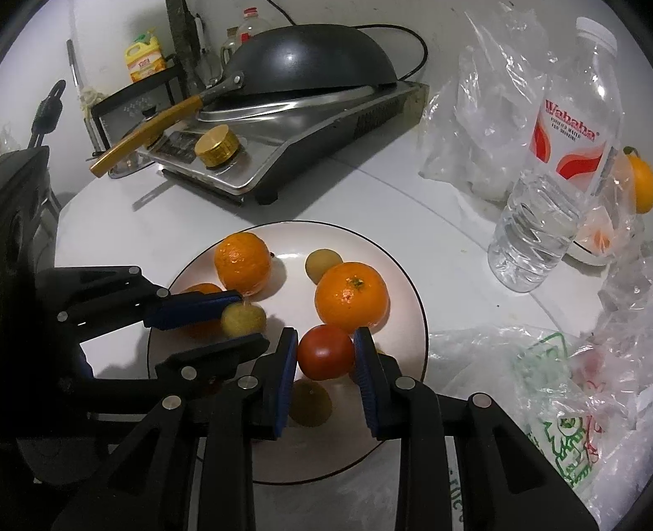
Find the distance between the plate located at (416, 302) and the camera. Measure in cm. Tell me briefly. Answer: Around 14.3 cm.
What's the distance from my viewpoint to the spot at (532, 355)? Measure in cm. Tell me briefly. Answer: It's about 12.2 cm away.
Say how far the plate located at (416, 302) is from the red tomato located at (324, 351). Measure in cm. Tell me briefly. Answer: About 6.6 cm.
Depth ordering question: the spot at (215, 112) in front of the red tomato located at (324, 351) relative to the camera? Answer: no
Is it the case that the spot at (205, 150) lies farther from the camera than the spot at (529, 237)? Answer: yes
